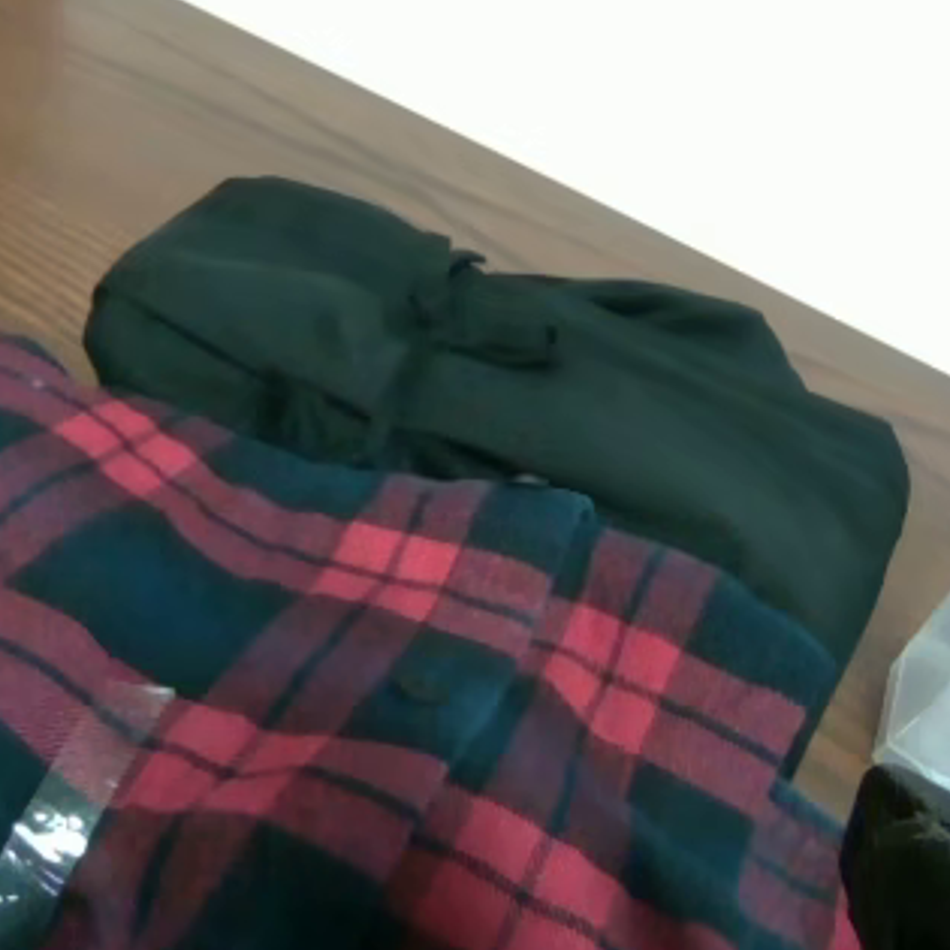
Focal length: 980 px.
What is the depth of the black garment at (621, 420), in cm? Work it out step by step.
Real size ≈ 28.4 cm
Edge pixels: (146, 240), (899, 526)
Size in pixels = √((899 − 146)² + (526 − 240)²) = 805 px
Depth = focal length × real size / size in pixels = 980 × 28.4 / 805 = 34.6 cm
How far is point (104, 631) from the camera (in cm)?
20.2
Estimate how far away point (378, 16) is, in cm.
60.0
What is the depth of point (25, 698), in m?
0.183
